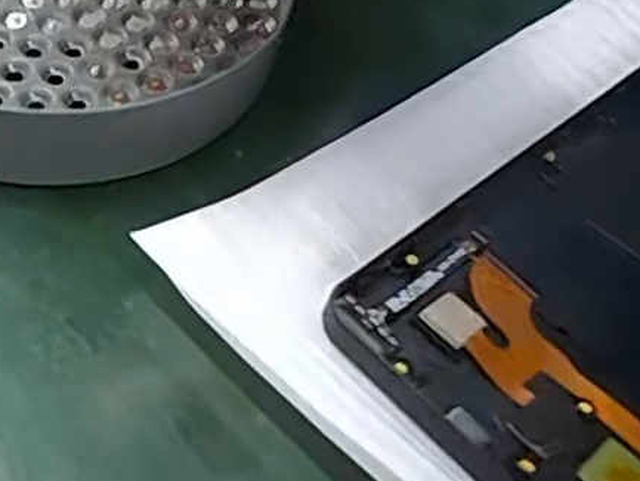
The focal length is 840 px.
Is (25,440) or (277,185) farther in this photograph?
(277,185)

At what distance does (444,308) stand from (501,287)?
0.59 inches

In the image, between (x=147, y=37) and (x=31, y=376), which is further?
(x=147, y=37)

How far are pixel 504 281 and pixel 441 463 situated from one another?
0.042 metres

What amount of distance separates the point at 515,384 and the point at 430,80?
8.2 centimetres

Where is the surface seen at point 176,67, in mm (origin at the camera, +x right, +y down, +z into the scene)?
(-31, -38, 183)

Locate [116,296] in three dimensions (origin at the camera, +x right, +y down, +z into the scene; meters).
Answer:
(-0.038, 0.011, 0.157)

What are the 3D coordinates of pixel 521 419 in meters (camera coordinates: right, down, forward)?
(0.032, 0.029, 0.157)

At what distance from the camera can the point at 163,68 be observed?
7.17 inches

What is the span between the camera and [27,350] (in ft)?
0.474

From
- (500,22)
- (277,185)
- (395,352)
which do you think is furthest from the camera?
(500,22)

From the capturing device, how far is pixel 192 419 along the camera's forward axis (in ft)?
0.479

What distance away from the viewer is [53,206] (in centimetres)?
16.5

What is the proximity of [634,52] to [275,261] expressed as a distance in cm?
11.9

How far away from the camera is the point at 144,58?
182 mm

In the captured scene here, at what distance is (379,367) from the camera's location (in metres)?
0.155

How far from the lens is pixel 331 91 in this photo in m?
0.202

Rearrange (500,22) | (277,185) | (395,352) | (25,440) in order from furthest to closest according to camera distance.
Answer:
(500,22)
(277,185)
(395,352)
(25,440)

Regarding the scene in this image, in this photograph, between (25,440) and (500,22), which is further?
(500,22)

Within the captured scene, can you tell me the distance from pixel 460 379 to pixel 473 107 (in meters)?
0.077

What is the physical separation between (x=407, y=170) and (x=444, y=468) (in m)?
0.069

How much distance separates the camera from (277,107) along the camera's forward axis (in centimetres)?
19.5

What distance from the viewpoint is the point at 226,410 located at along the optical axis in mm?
149
